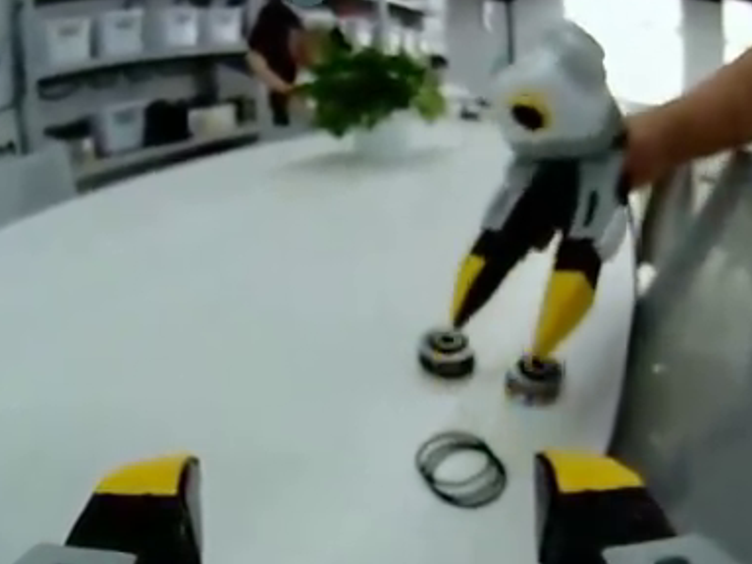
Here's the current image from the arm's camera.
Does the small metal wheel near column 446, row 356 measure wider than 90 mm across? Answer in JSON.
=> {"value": false}
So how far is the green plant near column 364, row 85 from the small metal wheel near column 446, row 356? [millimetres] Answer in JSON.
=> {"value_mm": 748}
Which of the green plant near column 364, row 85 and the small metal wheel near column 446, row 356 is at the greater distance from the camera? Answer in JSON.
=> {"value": "green plant"}
